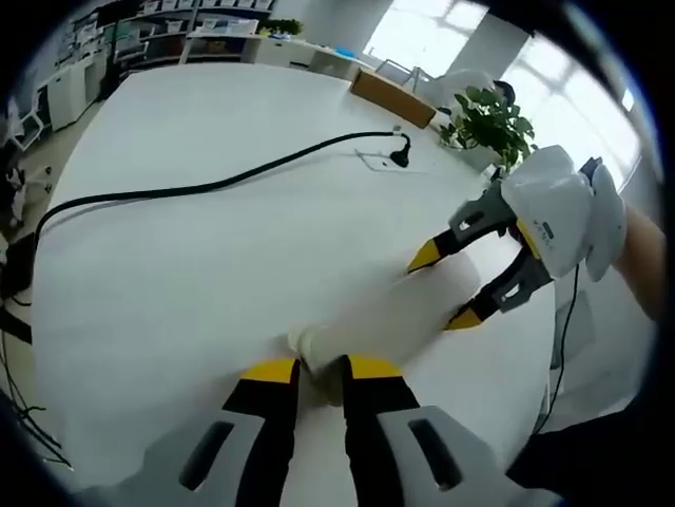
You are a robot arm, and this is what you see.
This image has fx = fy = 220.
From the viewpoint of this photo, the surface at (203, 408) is 10 cm away.
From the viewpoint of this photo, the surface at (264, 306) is 15 cm away.
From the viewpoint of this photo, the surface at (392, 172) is 34 cm away.
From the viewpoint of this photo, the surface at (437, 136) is 70 cm away.
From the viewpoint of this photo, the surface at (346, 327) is 13 cm away.
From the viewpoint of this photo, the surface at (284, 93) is 39 cm away.
